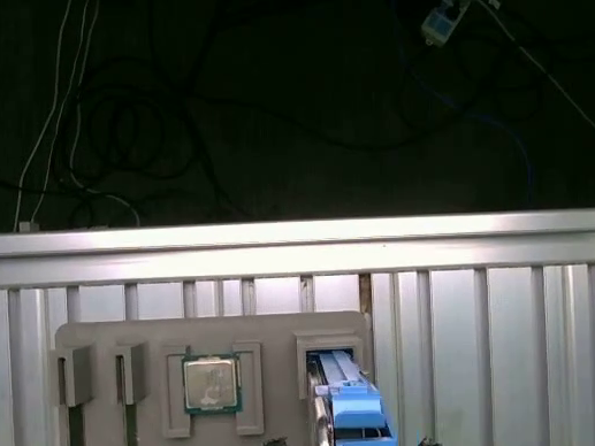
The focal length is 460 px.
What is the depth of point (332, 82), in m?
1.133
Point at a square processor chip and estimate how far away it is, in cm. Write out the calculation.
Position in the image: (211, 384)
Endpoints: (183, 385), (239, 382)
Size in the image = sqrt((239 - 183)^2 + (385 - 382)^2) = 56 px
Real size: about 3.6 cm
Distance = focal length * real size / size in the image = 460 * 3.6 / 56 = 29.6 cm
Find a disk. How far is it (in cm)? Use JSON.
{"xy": [359, 441], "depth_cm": 15.2}
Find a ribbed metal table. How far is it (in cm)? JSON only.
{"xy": [536, 345], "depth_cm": 31.4}
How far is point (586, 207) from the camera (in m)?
1.148
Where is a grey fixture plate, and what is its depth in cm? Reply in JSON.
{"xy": [271, 331], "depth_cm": 30.3}
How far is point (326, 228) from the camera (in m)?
0.311
